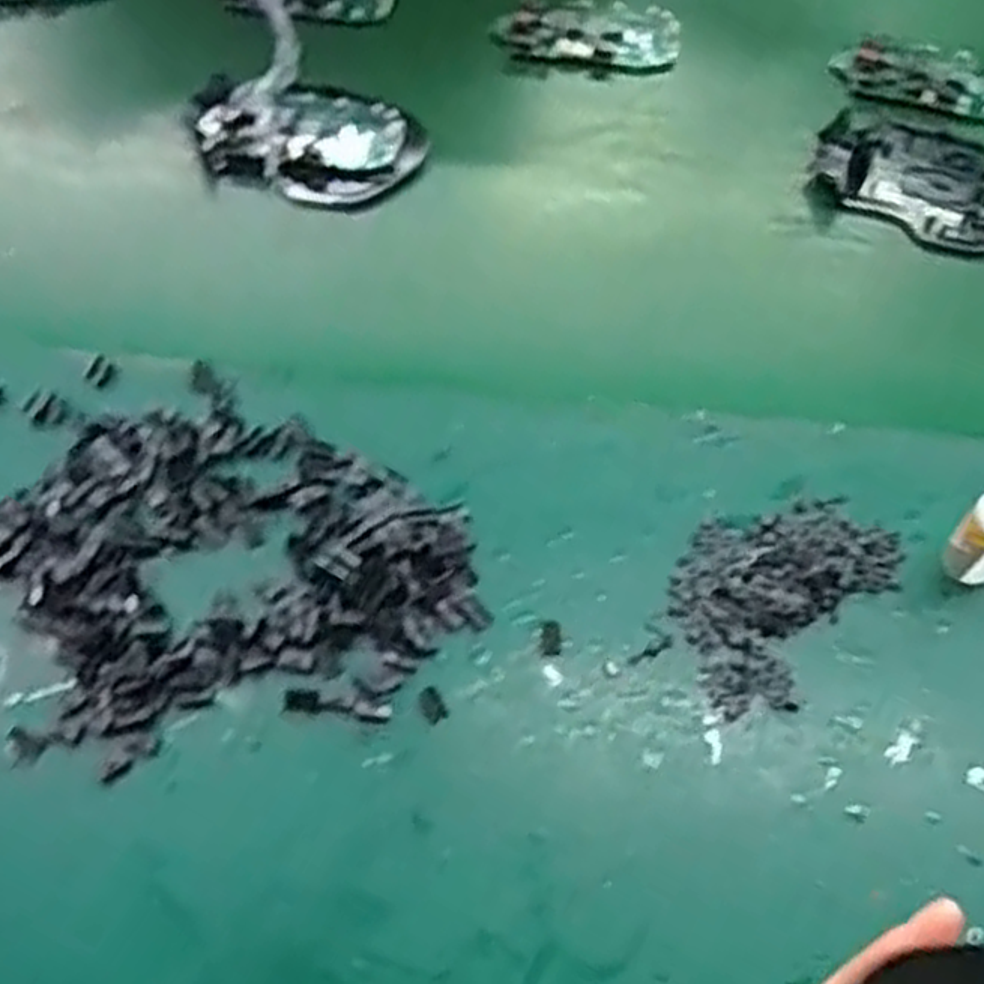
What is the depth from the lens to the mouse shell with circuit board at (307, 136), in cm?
57.6
